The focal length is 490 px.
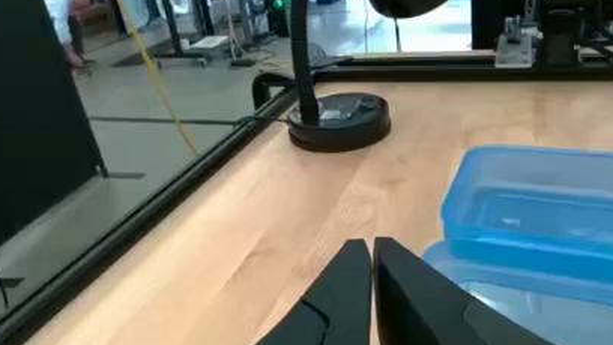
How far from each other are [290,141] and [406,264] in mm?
519

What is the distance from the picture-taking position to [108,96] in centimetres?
412.1

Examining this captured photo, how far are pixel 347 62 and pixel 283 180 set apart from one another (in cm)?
38.2

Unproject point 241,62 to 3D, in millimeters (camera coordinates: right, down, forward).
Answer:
(-604, -1027, 4539)

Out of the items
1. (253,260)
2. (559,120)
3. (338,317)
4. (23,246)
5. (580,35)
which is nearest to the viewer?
(338,317)

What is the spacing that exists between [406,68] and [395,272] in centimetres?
70.4

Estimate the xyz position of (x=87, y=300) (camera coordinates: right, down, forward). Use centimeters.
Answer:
(-17.2, 10.1, 38.7)

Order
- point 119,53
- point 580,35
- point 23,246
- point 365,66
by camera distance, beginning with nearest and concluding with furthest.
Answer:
point 580,35 < point 365,66 < point 23,246 < point 119,53

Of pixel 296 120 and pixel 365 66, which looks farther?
pixel 365 66

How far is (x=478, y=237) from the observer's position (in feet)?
1.058

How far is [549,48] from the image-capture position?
66.5 centimetres

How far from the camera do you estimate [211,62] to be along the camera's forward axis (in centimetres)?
471.1

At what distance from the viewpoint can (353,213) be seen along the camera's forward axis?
0.442 meters

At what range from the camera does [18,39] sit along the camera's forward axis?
7.349 feet

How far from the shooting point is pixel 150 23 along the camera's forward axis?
5526 millimetres

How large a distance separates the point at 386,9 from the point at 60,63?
232.1 centimetres

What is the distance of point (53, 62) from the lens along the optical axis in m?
2.421

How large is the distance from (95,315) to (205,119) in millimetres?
3027

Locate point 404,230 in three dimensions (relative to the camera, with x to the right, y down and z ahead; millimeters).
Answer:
(83, 49, 409)

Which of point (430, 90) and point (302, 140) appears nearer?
point (302, 140)

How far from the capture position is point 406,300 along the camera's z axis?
7.8 cm

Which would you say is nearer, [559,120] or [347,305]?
[347,305]

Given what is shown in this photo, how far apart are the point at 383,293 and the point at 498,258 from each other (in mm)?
257
